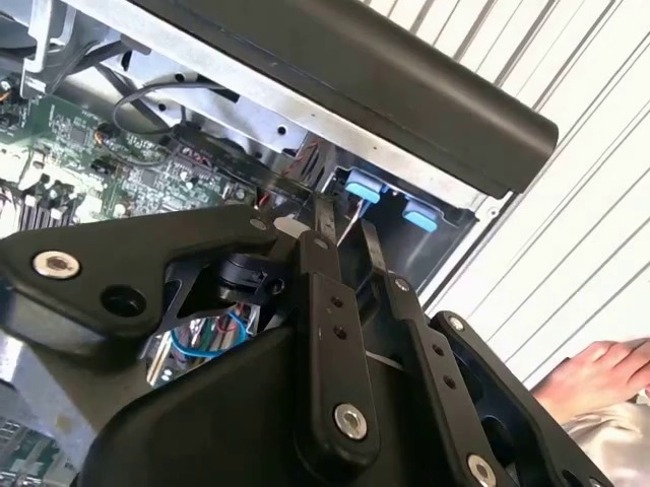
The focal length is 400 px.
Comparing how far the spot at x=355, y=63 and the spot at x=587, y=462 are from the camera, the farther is the spot at x=355, y=63.
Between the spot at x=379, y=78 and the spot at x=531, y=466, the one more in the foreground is the spot at x=531, y=466.
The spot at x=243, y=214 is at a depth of 11.2 cm.
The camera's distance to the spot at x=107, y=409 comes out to 6.2 cm.
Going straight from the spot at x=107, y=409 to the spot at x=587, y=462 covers 9.5 cm.
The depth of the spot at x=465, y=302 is 40.7 cm.
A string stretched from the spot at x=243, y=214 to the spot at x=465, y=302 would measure 34.6 cm.
